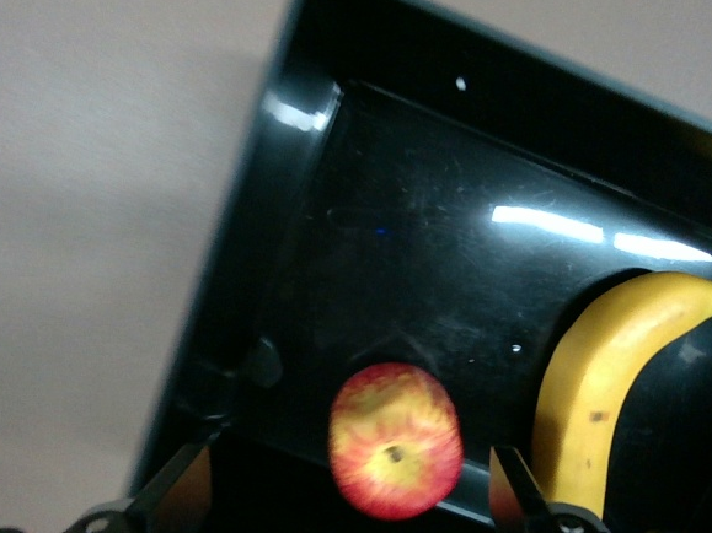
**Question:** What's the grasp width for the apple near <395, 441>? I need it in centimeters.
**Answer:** I'd say 6.4 centimeters.

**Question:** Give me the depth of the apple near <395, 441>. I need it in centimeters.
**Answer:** Roughly 22.1 centimeters from the viewpoint.

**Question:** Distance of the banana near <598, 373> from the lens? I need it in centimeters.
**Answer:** Roughly 24.3 centimeters from the viewpoint.

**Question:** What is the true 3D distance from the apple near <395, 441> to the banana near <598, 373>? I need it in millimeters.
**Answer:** It's about 111 millimeters.

